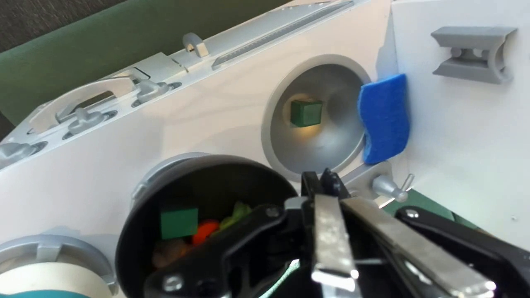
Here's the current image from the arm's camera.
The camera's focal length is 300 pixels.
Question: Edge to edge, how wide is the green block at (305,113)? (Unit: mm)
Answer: 43

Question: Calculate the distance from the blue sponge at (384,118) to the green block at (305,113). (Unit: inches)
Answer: 3.9

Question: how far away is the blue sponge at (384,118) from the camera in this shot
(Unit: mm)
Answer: 388

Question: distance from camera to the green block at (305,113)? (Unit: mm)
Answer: 408

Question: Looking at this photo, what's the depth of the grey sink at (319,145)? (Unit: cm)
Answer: 43.4

